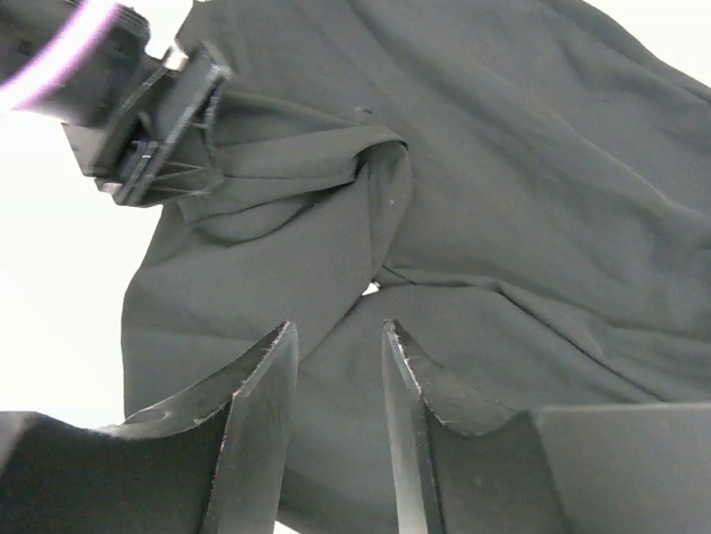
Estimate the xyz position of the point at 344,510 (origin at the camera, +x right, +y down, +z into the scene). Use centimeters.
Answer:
(-0.8, 17.0, 31.2)

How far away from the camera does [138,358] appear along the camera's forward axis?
0.314 m

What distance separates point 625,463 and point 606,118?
0.374m

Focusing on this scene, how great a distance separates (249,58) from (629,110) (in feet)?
0.993

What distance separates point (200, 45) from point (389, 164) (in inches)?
6.42

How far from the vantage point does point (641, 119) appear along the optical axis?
33.5 cm

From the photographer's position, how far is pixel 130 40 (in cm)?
20.7

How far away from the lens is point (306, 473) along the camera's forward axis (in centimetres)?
30.3

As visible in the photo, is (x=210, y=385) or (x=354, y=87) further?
(x=354, y=87)

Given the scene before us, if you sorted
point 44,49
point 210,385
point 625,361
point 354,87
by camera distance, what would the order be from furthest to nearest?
point 354,87, point 625,361, point 44,49, point 210,385

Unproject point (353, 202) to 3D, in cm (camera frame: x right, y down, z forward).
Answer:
(-0.1, -4.8, 34.4)

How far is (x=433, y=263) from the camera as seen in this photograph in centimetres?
32.5

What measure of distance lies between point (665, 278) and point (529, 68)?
187 millimetres

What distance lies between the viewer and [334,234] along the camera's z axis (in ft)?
1.115

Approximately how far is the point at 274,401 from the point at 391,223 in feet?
0.795

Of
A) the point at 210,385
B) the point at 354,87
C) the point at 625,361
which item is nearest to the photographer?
the point at 210,385

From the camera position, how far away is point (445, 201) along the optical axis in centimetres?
33.4

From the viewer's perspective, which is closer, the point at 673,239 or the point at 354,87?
the point at 673,239

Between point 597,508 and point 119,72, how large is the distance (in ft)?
0.811

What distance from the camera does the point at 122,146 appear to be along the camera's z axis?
0.771 ft

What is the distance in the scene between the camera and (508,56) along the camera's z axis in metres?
0.355

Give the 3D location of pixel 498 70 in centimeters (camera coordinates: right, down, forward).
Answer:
(11.3, -15.4, 35.4)

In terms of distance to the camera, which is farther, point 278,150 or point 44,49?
point 278,150
